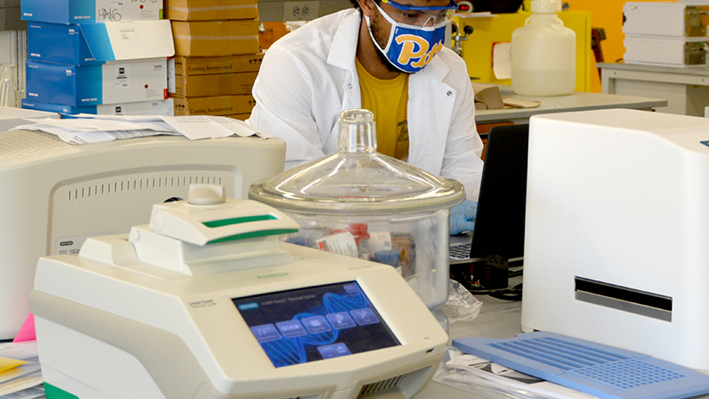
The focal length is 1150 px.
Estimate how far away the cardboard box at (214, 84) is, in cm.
384.0
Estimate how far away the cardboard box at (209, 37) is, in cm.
380.3
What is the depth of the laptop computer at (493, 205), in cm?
183.8
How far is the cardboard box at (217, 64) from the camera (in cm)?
383.2
